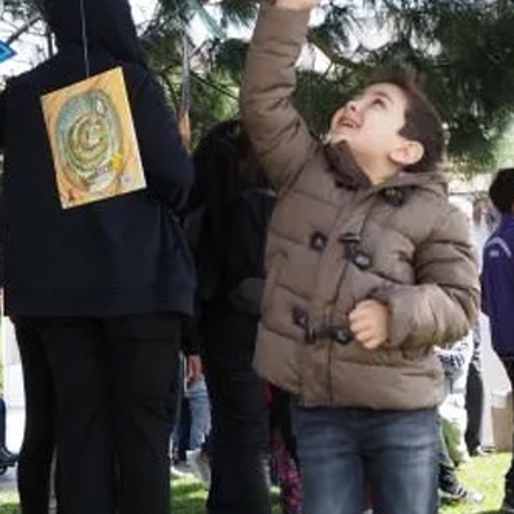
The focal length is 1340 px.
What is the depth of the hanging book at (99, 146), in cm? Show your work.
Edge pixels: (79, 80), (105, 200)
Actual size ≈ 27.5 cm
Apparent size = √((105 − 79)² + (200 − 80)²) = 123 px
Depth = focal length × actual size / apparent size = 1340 × 27.5 / 123 = 299.6 cm
